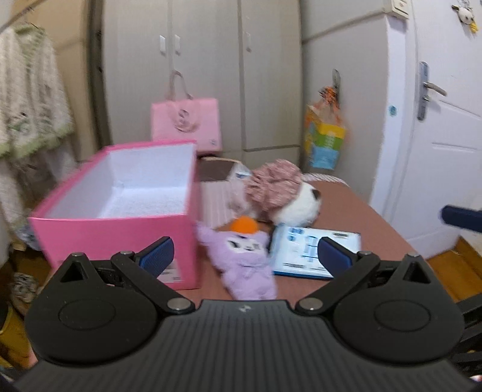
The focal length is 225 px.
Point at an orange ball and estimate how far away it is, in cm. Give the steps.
Pixel: (244, 225)
Opposite edges: (230, 224), (258, 224)
Apparent size = 258 - 230 = 28 px
Physical size: about 4.1 cm
Distance = focal length * physical size / apparent size = 225 * 4.1 / 28 = 32.9 cm
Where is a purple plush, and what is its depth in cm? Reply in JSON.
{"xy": [244, 256], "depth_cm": 24.7}
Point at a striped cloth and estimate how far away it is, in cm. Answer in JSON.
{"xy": [215, 202], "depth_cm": 44.5}
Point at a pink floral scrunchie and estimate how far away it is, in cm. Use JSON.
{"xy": [274, 184], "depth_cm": 33.8}
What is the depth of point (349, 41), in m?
0.707
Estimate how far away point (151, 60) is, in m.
0.909
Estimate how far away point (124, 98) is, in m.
0.949
